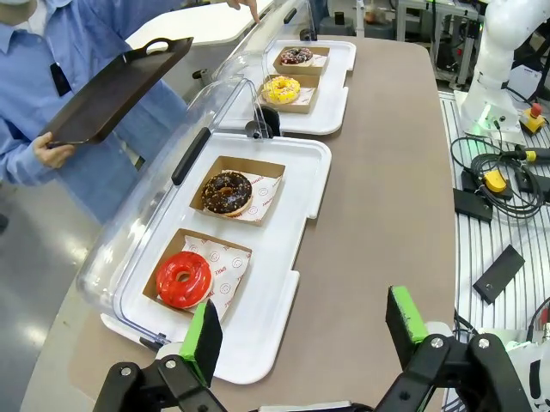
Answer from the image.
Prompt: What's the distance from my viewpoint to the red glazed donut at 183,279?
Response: 0.473 metres

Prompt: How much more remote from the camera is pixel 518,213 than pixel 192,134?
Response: 0.181 metres

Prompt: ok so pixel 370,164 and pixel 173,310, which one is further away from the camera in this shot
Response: pixel 370,164

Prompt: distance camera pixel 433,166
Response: 0.565 metres

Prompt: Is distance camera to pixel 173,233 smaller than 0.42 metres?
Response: nope

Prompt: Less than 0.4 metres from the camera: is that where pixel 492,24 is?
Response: nope

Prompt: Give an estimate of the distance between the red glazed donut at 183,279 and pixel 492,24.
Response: 0.934 metres

